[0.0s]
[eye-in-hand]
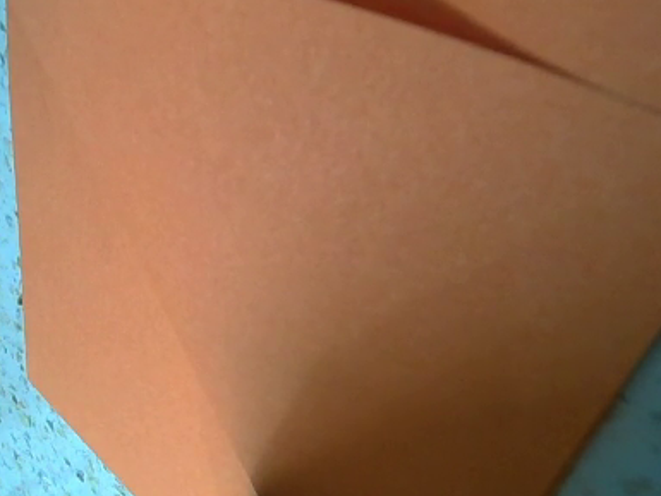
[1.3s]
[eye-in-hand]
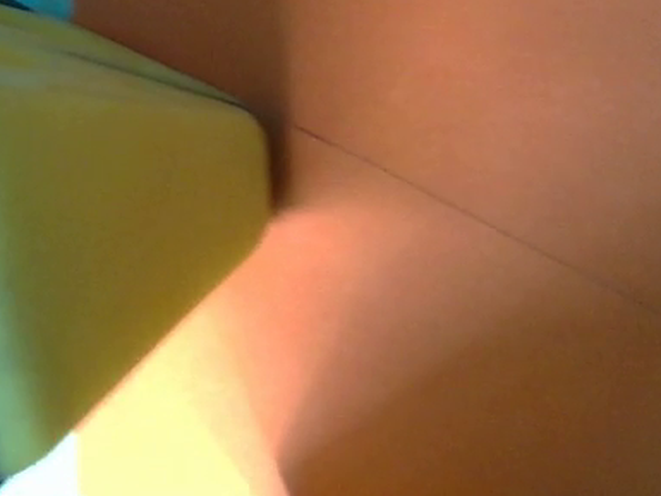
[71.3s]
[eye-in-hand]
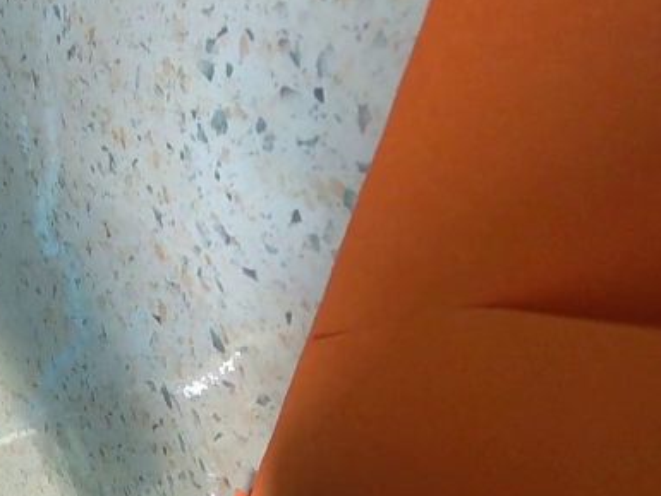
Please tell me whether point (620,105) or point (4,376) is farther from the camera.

point (4,376)

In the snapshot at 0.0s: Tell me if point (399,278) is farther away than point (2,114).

nope

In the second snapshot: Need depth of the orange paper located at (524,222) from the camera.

6.3 centimeters

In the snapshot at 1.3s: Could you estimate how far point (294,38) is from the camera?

7.1 centimeters

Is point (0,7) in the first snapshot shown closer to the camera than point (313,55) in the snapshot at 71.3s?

nope

